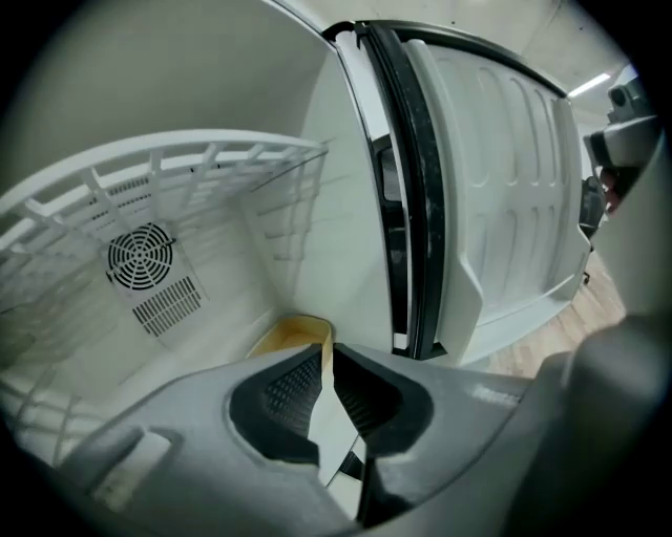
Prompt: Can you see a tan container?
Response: yes

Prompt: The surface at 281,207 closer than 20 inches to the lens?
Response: yes

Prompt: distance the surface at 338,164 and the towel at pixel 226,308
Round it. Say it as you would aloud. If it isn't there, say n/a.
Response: n/a

